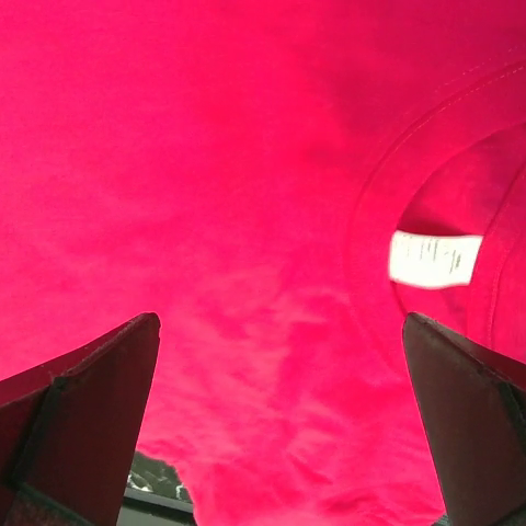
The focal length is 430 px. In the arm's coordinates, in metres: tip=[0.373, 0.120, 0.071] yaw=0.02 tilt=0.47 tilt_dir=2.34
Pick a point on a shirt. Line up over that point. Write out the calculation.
Shirt: at (204, 219)
Going straight down, the gripper lands at: (323, 246)
Gap right in the picture ≈ -0.060 m
Gap up in the picture ≈ 0.006 m
Picture right, in the arm's axes = (cos(yaw), sin(yaw)) = (cos(0.02), sin(0.02)) = (1.000, 0.020)
Picture up, in the arm's axes = (-sin(yaw), cos(yaw)) = (-0.020, 1.000)
Move = gap right × picture right + gap up × picture up = -0.060 × (1.000, 0.020) + 0.006 × (-0.020, 1.000) = (-0.060, 0.005) m
New position = tip + move = (0.373, 0.120) + (-0.060, 0.005) = (0.313, 0.125) m
Distance to move = √((-0.060)² + 0.005²) = 0.060 m
Lined up already (within 0.02 m)? 0.060 ≥ 0.02, so no
